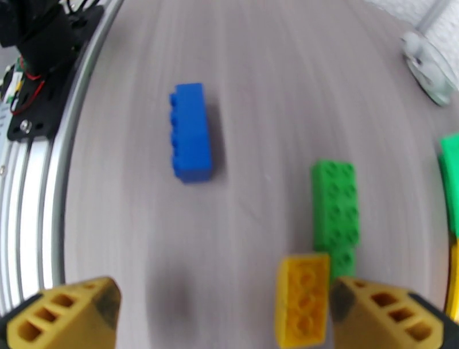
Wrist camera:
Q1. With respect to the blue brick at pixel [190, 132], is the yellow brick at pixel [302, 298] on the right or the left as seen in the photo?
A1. right

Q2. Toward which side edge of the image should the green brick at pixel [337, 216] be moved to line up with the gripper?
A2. left

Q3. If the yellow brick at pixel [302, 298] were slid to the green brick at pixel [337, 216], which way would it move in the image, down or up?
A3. up

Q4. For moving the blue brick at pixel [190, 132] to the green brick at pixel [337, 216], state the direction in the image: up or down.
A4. down

